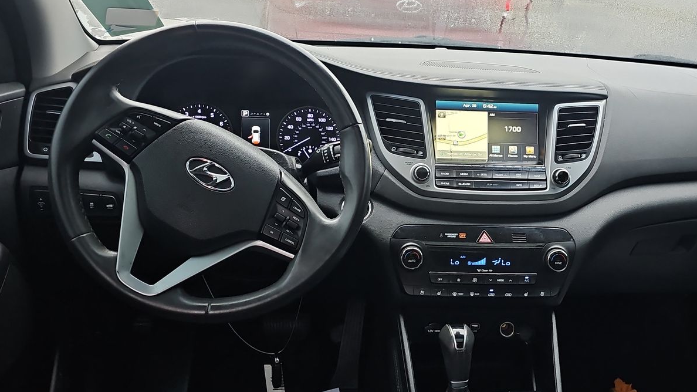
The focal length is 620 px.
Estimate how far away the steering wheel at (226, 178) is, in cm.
79.3
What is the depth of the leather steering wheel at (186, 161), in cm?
79.3
